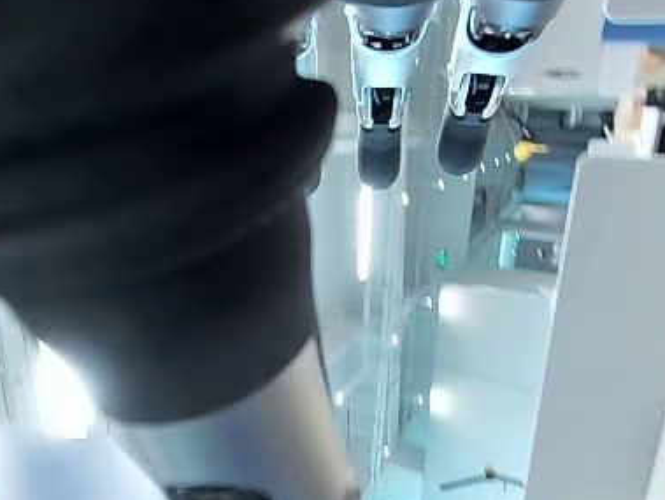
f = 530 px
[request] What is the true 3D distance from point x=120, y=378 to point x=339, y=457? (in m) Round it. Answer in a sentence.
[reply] I get 0.04 m.
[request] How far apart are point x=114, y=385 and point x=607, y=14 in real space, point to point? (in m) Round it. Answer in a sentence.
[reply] My estimate is 1.21 m.
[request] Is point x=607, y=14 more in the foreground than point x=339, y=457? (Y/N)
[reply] N
